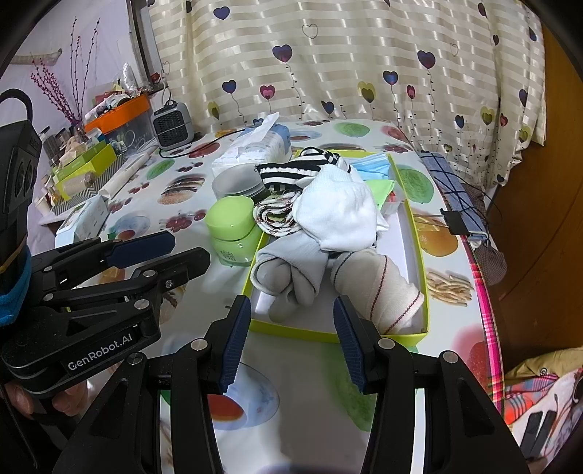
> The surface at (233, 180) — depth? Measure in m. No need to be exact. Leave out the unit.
0.25
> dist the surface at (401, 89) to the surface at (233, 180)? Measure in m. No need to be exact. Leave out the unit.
0.61
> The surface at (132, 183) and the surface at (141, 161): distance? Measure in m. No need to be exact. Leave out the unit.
0.11
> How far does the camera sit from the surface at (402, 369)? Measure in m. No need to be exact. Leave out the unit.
0.06
